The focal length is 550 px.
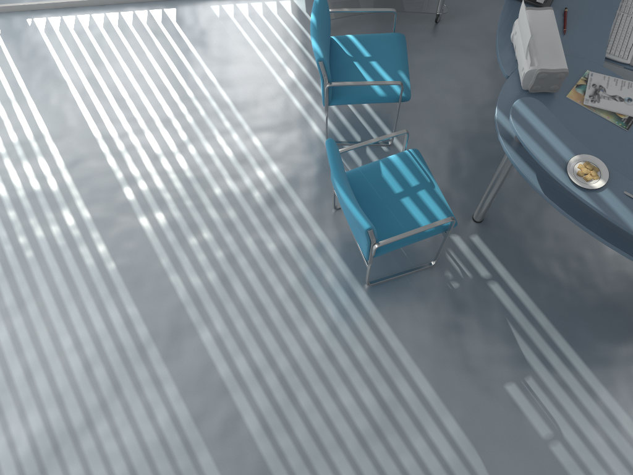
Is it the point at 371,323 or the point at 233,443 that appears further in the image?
the point at 371,323

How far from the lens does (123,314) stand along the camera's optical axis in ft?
9.43

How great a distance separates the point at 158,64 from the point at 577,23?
249cm

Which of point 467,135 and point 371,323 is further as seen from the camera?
point 467,135

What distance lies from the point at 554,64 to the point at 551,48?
3.6 inches

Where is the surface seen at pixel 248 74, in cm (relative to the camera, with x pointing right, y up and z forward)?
(-44, 106, 355)

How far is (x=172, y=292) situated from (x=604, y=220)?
2.09 meters

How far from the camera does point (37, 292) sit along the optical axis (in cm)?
294

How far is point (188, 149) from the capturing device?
10.9 ft

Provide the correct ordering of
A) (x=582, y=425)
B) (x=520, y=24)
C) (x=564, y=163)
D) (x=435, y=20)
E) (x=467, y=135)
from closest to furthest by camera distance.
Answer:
(x=564, y=163) < (x=520, y=24) < (x=582, y=425) < (x=467, y=135) < (x=435, y=20)

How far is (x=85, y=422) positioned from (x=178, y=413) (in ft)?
1.47

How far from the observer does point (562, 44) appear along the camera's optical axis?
2.62 m

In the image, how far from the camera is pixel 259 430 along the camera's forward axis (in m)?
2.62

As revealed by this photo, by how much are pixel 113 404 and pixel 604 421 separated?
2367 mm

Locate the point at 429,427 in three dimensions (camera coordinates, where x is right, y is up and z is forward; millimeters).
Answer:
(540, -902, 2610)

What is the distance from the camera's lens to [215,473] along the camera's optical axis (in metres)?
2.54

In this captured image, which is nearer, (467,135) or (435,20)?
(467,135)

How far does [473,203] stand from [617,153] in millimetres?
883

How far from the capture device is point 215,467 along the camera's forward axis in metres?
2.55

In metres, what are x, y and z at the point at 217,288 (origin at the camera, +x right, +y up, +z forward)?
(-0.53, -0.27, 2.93)

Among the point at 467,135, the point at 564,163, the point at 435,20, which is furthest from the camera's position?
the point at 435,20

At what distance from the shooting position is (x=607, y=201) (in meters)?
2.10

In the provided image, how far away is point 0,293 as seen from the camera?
294 cm
